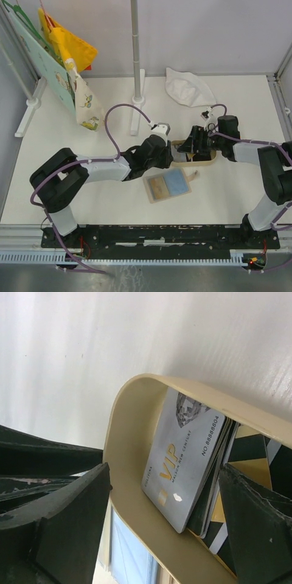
From the tips of the fingers, how far is it to the leaning cards near x=183, y=457? In cm, please.
Answer: Roughly 2.3 centimetres.
Looking at the image, how far left or right of the fingertips is the tray near x=122, y=422? In cm, please.
Answer: 3.0 centimetres left.
how far ahead along the gripper direction is the tray near x=122, y=422
In cm, please.
Answer: Roughly 4.4 centimetres.
